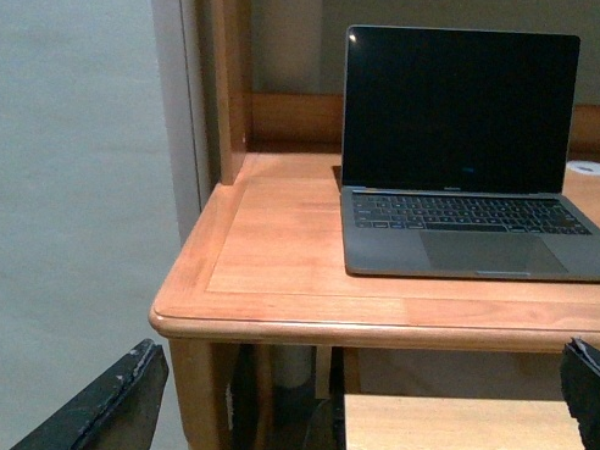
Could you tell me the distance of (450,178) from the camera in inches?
24.34

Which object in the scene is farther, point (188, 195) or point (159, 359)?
point (188, 195)

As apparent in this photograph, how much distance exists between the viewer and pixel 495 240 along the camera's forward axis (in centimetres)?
48.9

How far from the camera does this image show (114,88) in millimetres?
621

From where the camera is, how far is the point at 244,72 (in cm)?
71.9

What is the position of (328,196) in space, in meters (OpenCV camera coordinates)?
(0.036, -0.034, 0.599)

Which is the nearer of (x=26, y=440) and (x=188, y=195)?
(x=26, y=440)

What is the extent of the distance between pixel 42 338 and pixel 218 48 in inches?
21.59

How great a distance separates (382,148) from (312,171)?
0.107m

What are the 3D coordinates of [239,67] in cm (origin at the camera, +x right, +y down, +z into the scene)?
(-8.1, -21.3, 68.1)

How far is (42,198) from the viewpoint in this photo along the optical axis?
0.683 metres

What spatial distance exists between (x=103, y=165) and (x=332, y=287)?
0.399 metres

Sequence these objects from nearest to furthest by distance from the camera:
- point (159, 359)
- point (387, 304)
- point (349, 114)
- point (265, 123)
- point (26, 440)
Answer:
point (26, 440) → point (159, 359) → point (387, 304) → point (349, 114) → point (265, 123)

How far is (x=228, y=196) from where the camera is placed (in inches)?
23.51

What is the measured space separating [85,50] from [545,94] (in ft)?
1.829

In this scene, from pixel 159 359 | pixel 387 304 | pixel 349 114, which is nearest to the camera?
pixel 159 359

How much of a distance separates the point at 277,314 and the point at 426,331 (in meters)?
0.119

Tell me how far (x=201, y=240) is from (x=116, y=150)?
0.237 metres

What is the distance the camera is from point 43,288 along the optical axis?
750 mm

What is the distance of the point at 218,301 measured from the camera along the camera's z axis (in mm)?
407

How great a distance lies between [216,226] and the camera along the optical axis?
1.745 feet

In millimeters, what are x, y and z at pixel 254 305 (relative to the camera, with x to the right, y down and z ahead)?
(-37, 67, 402)
